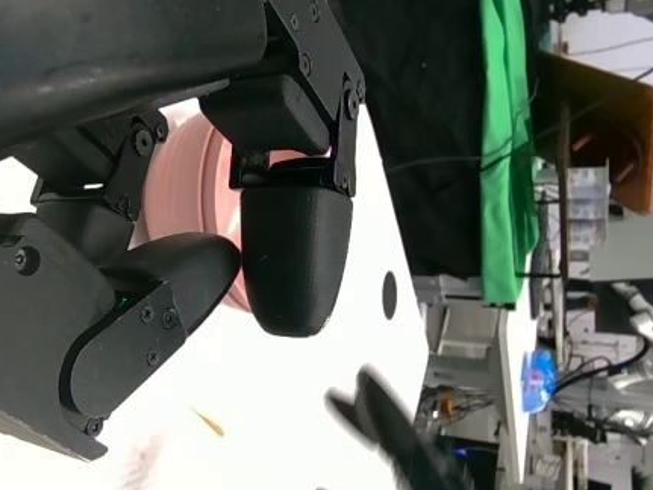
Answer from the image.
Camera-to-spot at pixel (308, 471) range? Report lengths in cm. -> 55 cm
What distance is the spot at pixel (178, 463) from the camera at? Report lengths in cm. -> 37 cm
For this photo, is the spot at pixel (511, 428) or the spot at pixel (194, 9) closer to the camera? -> the spot at pixel (194, 9)
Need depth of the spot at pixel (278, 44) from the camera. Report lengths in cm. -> 12 cm
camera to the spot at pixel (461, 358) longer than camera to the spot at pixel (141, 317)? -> yes
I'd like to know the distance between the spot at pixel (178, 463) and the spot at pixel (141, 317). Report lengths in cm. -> 29 cm
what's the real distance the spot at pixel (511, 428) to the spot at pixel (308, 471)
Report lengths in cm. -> 113 cm
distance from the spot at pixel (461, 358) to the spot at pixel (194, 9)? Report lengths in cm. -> 160 cm
